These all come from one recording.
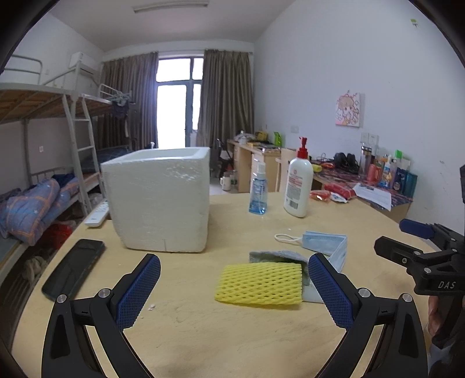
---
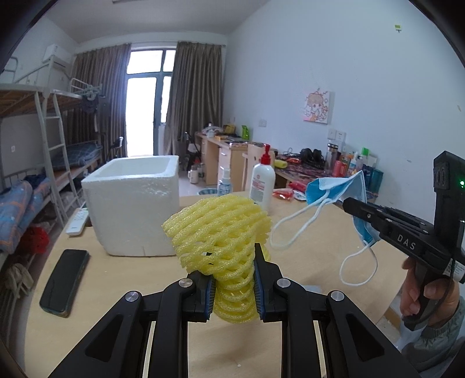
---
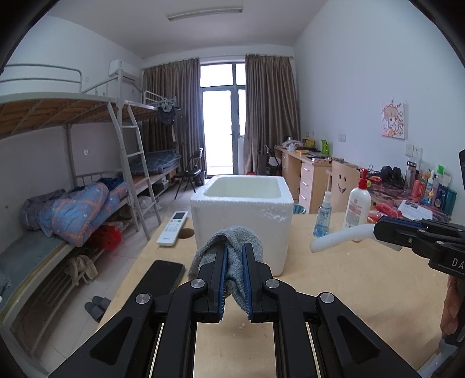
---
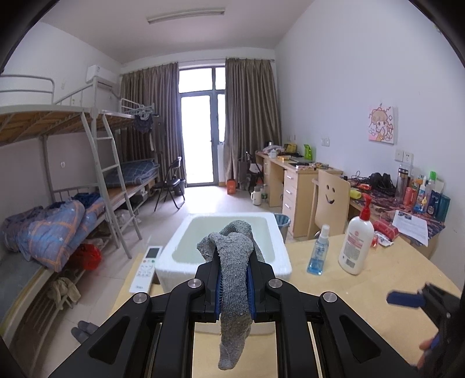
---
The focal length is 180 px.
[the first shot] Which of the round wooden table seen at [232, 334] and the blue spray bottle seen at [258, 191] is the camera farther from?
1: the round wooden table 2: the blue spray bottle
2
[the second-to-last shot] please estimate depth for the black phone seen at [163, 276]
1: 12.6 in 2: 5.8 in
1
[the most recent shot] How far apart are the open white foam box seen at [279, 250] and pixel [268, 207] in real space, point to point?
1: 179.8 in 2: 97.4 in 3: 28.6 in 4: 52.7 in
2
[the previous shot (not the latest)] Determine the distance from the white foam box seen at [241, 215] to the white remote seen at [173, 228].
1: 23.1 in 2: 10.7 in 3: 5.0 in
2
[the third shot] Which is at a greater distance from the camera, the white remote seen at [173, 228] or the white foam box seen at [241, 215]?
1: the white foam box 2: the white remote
2
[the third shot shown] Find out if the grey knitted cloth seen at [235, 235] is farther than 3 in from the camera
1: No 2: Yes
2
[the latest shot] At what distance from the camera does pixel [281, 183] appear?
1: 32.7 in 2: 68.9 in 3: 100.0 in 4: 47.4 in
3
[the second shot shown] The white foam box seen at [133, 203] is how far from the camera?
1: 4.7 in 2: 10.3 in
2
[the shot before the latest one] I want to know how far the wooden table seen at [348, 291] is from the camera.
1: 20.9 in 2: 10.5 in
2
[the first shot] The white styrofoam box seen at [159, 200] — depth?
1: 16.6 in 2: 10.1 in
2
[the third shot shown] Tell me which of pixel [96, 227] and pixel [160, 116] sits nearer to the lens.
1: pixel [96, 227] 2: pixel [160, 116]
1
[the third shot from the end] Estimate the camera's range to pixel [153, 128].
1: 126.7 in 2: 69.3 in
1
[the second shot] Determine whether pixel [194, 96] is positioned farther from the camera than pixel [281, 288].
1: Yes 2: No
1
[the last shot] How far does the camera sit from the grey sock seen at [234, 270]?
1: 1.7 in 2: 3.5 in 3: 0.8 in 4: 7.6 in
2
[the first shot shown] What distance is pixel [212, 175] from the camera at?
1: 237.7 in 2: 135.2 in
2
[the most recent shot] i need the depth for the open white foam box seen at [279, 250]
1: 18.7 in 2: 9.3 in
2
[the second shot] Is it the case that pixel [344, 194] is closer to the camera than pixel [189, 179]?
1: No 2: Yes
2
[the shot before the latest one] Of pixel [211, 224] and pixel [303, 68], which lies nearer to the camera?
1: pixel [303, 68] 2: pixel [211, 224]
2
